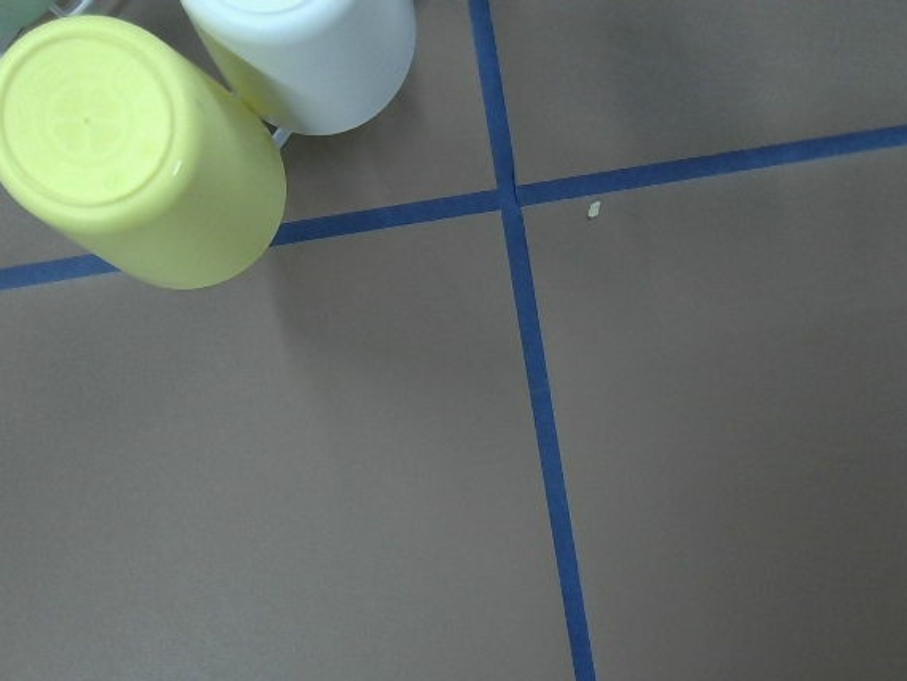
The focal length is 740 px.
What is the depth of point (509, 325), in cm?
35.7
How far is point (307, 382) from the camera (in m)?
0.355
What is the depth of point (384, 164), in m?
0.351
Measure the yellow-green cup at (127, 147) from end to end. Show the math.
Real span ≈ 9.8 cm
Opposite edges: (1, 63), (269, 242)
Span in pixels = √((269 - 1)² + (242 - 63)²) = 322 px
